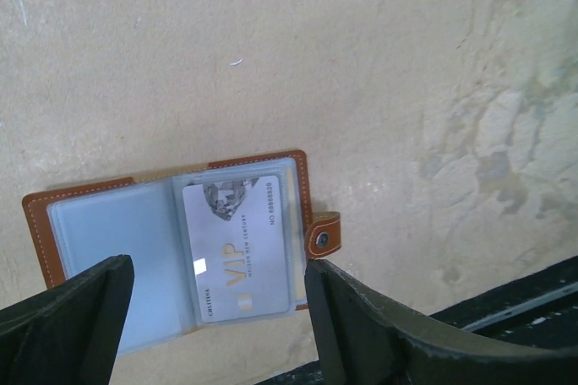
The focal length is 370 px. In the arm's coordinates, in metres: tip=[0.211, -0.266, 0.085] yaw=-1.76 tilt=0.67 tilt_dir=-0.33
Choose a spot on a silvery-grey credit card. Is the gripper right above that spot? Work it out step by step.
Silvery-grey credit card: pixel (233, 207)
Where the gripper would land: (211, 227)
Offset right in the picture ≈ 0.012 m
Offset up in the picture ≈ 0.012 m
Picture right, in the arm's axes = (cos(yaw), sin(yaw)) = (cos(-1.76), sin(-1.76)) = (-0.188, -0.982)
Picture up, in the arm's axes = (-sin(yaw), cos(yaw)) = (0.982, -0.188)
Move = offset right × picture right + offset up × picture up = 0.012 × (-0.188, -0.982) + 0.012 × (0.982, -0.188) = (0.010, -0.014) m
New position = tip + move = (0.211, -0.266) + (0.010, -0.014) = (0.221, -0.280) m
Length of the move = √(0.010² + (-0.014)²) = 0.017 m
Lined up (within 0.02 m)? 0.017 < 0.02, so yes
